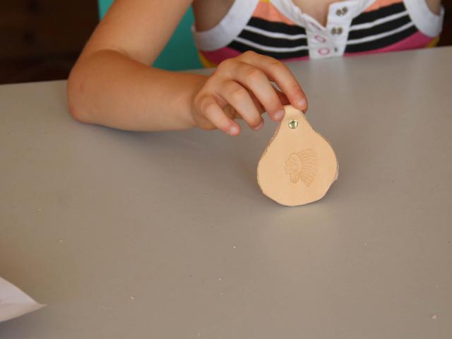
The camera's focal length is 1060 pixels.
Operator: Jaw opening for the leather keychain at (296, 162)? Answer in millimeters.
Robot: 67 millimeters
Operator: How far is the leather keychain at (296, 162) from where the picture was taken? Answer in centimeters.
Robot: 91.3 centimeters
